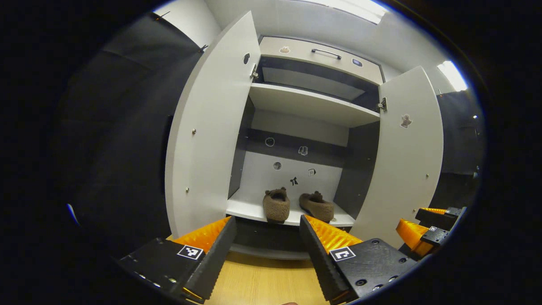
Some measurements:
depth at the surface at (x=245, y=206) - 509 mm
depth to the surface at (x=303, y=255) - 449 mm
viewer distance to the surface at (x=237, y=119) - 410 mm
camera range to the surface at (x=340, y=233) - 88 mm
the surface at (x=342, y=87) depth from viewpoint - 529 mm
depth to the surface at (x=372, y=103) - 470 mm
